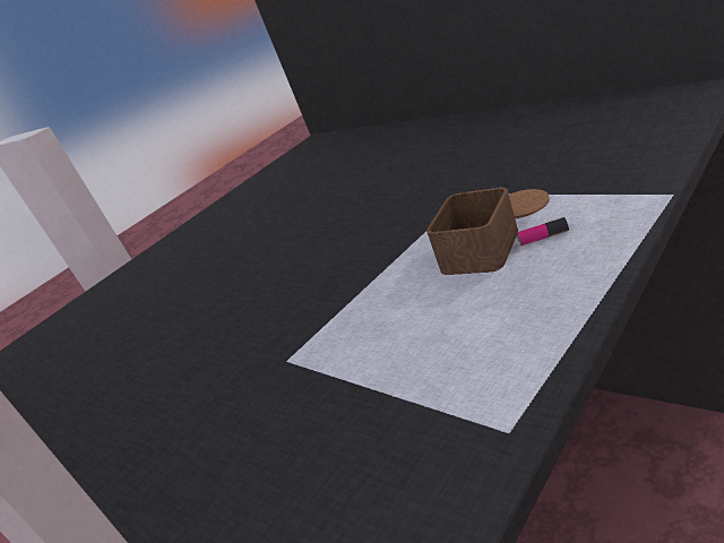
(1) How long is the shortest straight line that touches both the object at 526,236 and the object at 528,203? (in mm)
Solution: 72
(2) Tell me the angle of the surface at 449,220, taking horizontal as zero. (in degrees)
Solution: 90
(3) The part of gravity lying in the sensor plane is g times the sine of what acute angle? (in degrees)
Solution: 63
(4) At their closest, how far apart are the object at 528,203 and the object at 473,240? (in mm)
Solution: 29
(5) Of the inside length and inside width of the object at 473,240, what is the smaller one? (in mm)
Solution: 88
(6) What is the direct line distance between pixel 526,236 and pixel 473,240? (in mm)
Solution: 91
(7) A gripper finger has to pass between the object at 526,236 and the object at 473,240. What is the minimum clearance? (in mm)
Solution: 8
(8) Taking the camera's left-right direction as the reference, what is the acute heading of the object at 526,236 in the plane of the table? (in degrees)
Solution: 1
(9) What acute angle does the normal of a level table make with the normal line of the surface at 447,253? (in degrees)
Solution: 90
